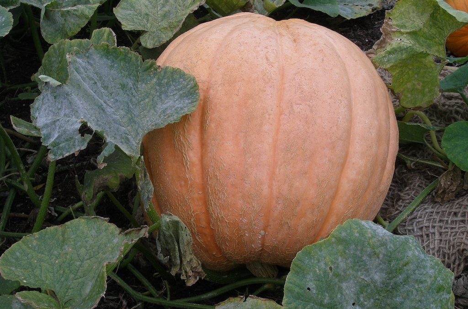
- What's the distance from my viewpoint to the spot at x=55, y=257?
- 114.4 cm
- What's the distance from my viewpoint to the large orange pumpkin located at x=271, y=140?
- 125.5 cm
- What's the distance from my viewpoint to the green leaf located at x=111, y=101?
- 123.3 cm
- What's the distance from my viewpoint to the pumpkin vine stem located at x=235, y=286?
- 141.2 cm
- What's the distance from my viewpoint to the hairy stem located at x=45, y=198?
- 137.5 cm
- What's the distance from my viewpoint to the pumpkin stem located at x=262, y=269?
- 142.2 cm
